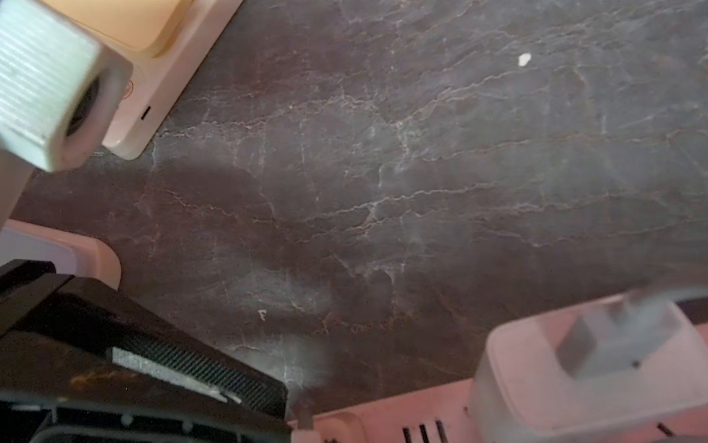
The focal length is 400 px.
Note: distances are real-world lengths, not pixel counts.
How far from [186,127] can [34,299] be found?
15.5cm

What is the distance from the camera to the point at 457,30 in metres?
0.237

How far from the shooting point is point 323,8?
0.250m

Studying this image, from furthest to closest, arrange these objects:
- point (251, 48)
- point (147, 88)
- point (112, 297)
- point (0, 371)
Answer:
point (251, 48) > point (147, 88) > point (112, 297) > point (0, 371)

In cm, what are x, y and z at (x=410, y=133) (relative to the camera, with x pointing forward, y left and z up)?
(22.2, -2.8, 4.3)

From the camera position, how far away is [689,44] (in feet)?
0.725

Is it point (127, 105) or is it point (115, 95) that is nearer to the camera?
point (115, 95)

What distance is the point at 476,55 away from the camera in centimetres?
23.1

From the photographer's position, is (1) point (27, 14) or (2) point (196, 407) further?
(2) point (196, 407)

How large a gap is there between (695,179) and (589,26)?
0.085 meters

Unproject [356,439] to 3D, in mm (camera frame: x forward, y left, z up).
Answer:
(146, 0, -74)

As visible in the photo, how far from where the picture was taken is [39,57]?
3.00 inches

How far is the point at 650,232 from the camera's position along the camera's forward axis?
7.81 inches

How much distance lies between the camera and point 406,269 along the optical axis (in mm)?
203

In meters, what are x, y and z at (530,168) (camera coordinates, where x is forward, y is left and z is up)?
(0.211, -0.083, 0.023)

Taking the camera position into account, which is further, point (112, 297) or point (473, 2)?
point (473, 2)

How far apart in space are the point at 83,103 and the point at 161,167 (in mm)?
155

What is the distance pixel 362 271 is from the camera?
0.204 m

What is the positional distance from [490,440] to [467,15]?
19.9 cm

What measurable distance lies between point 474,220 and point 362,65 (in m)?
0.102

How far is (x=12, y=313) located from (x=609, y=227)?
230 millimetres

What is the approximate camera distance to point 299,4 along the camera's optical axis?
253 mm

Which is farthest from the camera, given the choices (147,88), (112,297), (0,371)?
(147,88)
